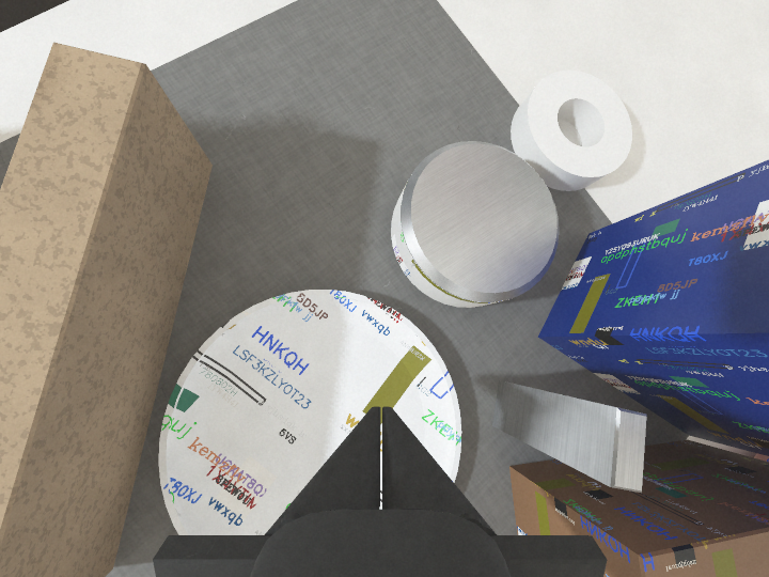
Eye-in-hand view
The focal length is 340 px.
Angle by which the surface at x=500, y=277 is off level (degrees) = 0
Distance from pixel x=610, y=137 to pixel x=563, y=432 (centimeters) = 18
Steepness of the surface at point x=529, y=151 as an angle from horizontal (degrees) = 90
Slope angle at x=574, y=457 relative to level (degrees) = 90
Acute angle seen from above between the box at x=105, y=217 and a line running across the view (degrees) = 82
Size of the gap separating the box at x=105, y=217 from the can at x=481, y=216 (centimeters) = 10
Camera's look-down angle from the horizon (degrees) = 77
